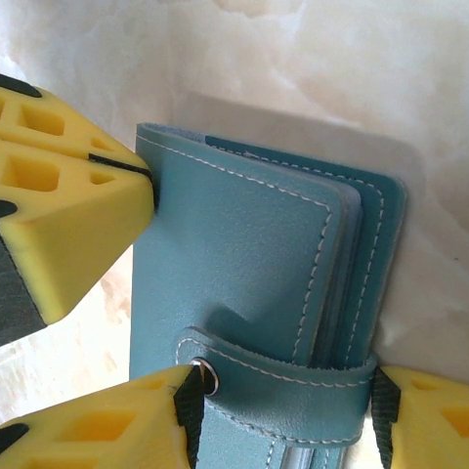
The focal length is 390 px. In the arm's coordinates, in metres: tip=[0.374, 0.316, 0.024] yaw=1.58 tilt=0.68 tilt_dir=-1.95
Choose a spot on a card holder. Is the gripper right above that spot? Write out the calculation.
Card holder: at (248, 263)
Spot straight below the gripper: (289, 383)
Offset right in the image ≈ -0.007 m
Offset up in the image ≈ 0.031 m
Image right, in the arm's axes = (cos(yaw), sin(yaw)) = (cos(1.58), sin(1.58)) = (-0.009, 1.000)
Image up, in the arm's axes = (-sin(yaw), cos(yaw)) = (-1.000, -0.009)
Move = offset right × image right + offset up × image up = -0.007 × (-0.009, 1.000) + 0.031 × (-1.000, -0.009) = (-0.031, -0.007) m
Goal = tip + move = (0.374, 0.316) + (-0.031, -0.007) = (0.343, 0.309) m
Distance to move = √((-0.031)² + (-0.007)²) = 0.032 m
Lined up (within 0.02 m)? 0.032 ≥ 0.02, so no
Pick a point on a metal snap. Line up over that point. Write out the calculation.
Metal snap: at (204, 369)
Spot straight below the gripper: (289, 383)
Offset right in the image ≈ -0.016 m
Offset up in the image ≈ 0.004 m
Image right, in the arm's axes = (cos(yaw), sin(yaw)) = (cos(1.58), sin(1.58)) = (-0.009, 1.000)
Image up, in the arm's axes = (-sin(yaw), cos(yaw)) = (-1.000, -0.009)
Move = offset right × image right + offset up × image up = -0.016 × (-0.009, 1.000) + 0.004 × (-1.000, -0.009) = (-0.004, -0.016) m
Goal = tip + move = (0.374, 0.316) + (-0.004, -0.016) = (0.370, 0.300) m
Distance to move = √((-0.004)² + (-0.016)²) = 0.016 m
Lined up before the move (within 0.02 m)? 0.016 < 0.02, so yes
